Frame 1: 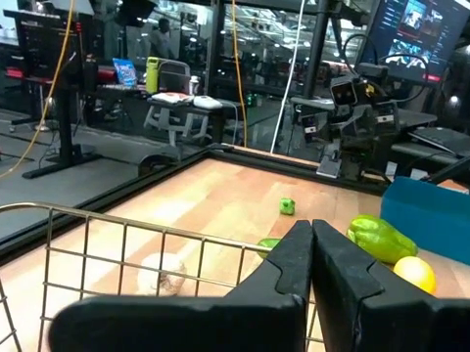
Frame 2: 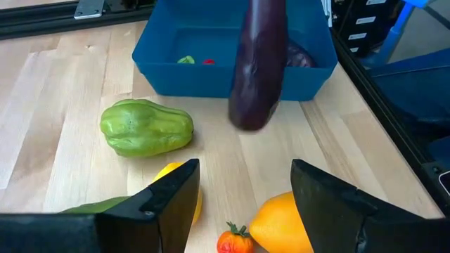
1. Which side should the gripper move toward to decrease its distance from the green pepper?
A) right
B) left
B) left
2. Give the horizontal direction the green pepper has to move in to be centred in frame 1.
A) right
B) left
B) left
